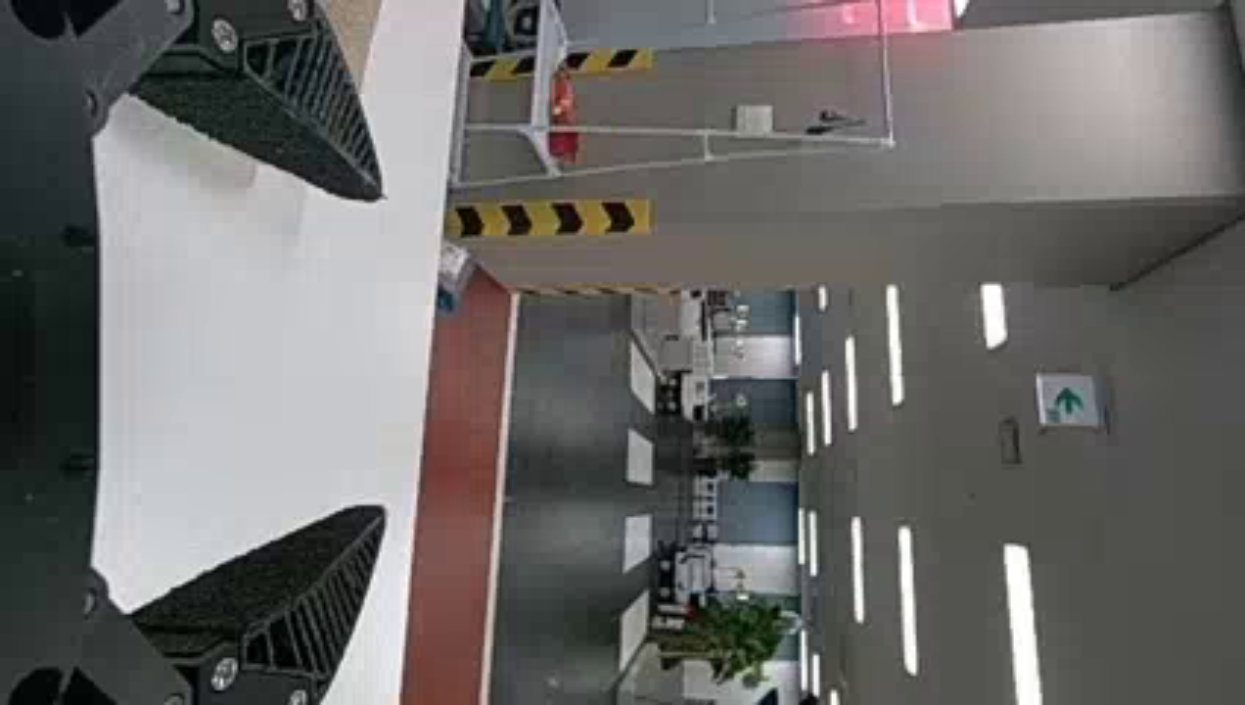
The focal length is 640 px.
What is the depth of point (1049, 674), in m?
3.231
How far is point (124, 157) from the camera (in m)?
0.303
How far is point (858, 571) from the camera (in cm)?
793.4
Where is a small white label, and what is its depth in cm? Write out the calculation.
Pixel: (1070, 409)
Opposite edges: (1068, 377), (1068, 424)
Size in pixels = 424 − 377 = 47 px
Real size ≈ 20.5 cm
Distance = focal length × real size ÷ size in pixels = 640 × 20.5 ÷ 47 = 279.1 cm
